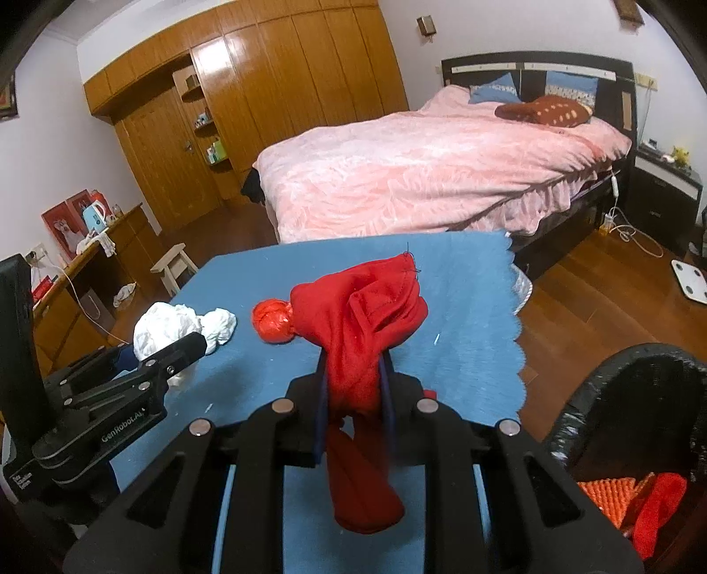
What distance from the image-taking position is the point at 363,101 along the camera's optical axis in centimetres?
266.4

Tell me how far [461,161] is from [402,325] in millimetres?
662

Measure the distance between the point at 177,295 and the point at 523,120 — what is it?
5.160 feet

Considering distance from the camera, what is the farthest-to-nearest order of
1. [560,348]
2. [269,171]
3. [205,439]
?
[269,171] → [560,348] → [205,439]

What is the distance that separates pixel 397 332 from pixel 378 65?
3.59 m

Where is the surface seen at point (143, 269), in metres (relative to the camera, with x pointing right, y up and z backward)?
(-1.506, 0.147, -1.502)

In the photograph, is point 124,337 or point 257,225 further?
point 257,225

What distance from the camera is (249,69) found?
1.99 m

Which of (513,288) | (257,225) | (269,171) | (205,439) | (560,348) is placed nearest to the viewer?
(205,439)

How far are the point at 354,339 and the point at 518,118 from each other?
1.52 metres

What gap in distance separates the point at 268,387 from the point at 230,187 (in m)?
3.16

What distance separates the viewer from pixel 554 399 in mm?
555

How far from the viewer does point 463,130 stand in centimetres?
90.3

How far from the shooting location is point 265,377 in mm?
268

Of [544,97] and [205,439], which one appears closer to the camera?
[205,439]

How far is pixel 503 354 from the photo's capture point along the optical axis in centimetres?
22.0

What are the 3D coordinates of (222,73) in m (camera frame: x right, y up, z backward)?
(-1.374, 2.251, -1.893)

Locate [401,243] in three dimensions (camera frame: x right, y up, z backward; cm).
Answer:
(7.0, 6.9, -39.6)

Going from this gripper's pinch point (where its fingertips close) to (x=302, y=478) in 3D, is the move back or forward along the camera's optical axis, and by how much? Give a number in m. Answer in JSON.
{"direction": "forward", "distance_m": 0.048}

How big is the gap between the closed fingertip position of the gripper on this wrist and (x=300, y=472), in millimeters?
132

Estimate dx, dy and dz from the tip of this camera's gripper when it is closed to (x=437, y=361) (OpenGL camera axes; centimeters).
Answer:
(7.4, -2.9, -10.3)

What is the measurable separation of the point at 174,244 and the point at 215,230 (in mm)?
757

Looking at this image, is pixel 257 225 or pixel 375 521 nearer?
pixel 375 521

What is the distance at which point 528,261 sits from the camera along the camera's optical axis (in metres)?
0.77

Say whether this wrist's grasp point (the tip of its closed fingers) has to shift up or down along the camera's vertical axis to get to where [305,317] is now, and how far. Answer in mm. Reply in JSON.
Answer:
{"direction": "up", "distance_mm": 24}

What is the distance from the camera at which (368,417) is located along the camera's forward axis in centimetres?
10.2

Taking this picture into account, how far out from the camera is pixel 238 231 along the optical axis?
222.9 cm
